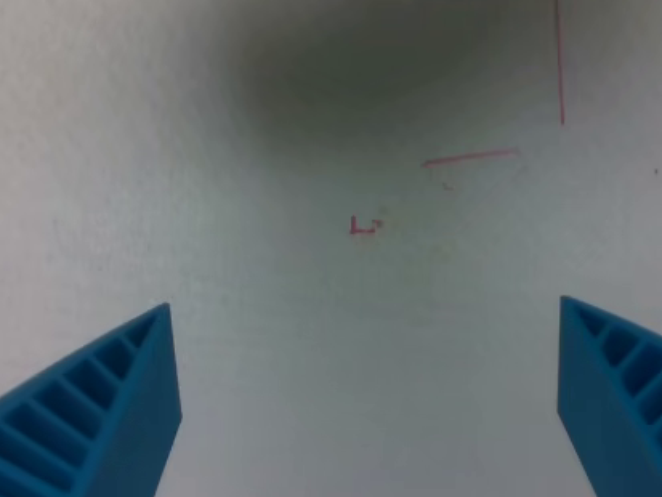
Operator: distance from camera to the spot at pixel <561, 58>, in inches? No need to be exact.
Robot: The camera is 13 in from the spot at pixel <561, 58>.
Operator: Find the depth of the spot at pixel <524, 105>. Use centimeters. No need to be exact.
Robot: Its depth is about 33 cm.
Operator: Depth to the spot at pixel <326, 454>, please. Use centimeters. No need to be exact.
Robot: Around 39 cm.
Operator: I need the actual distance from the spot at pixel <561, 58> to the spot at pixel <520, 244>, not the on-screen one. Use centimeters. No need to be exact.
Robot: Straight line: 7 cm.
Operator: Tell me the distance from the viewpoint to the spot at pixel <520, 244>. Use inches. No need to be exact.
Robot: Roughly 14 in from the viewpoint.
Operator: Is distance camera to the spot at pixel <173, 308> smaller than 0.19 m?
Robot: Nope
